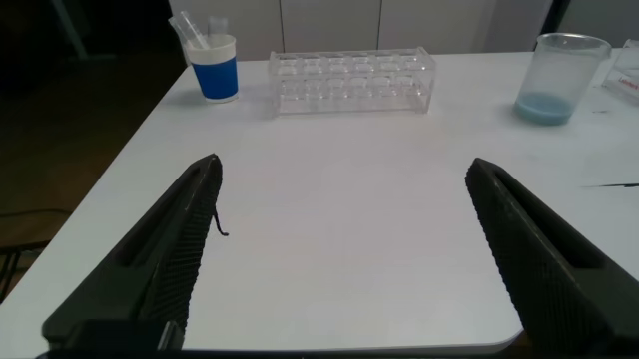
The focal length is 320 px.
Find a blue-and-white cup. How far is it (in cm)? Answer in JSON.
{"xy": [214, 63], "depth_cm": 48.5}
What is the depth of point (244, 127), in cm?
47.1
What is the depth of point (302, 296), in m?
0.27
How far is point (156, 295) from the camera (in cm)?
7.1
